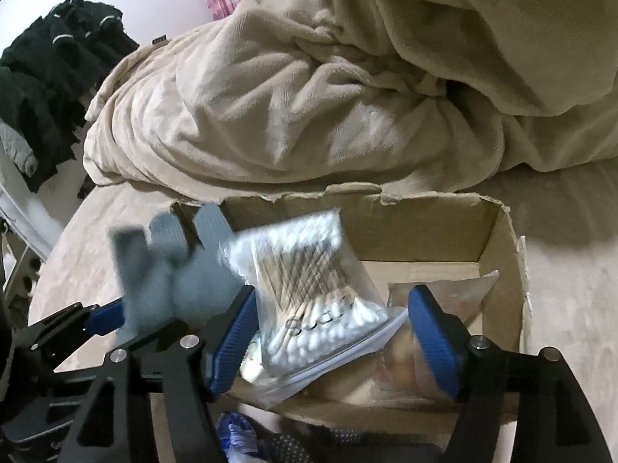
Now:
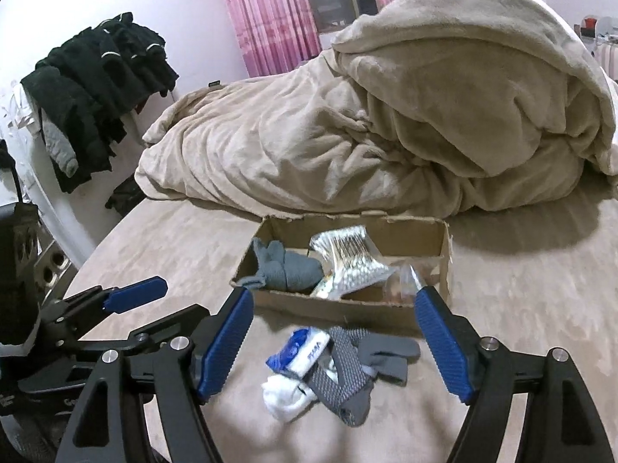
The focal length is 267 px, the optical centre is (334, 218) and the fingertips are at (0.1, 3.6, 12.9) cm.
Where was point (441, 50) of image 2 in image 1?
out of view
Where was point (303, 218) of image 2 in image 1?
[224, 203]
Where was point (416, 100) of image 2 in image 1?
out of view
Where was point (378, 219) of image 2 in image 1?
[361, 200]
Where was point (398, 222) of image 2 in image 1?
[404, 203]
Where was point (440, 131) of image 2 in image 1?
[481, 9]
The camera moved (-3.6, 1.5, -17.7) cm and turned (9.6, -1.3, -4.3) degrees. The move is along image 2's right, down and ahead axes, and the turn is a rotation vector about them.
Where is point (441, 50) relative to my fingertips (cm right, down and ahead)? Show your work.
In image 1: out of view, so can't triangulate
Depth ≈ 20.9 cm
Right of the camera ≈ 10.5 cm
Down from the camera ≈ -16.5 cm
From the fingertips = (right, down, depth) - fingertips = (10.5, -16.5, 20.9) - (0.1, 3.6, 12.9) = (10.4, -20.1, 8.0) cm
Would closing now pinch that exact spot? no
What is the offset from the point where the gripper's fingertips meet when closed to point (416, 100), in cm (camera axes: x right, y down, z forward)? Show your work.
In image 1: out of view, so can't triangulate
Depth ≈ 26.8 cm
Right of the camera ≈ 9.1 cm
Down from the camera ≈ -13.3 cm
From the fingertips = (right, down, depth) - fingertips = (9.1, -13.3, 26.8) - (0.1, 3.6, 12.9) = (9.0, -16.9, 13.9) cm
Would closing now pinch that exact spot? no
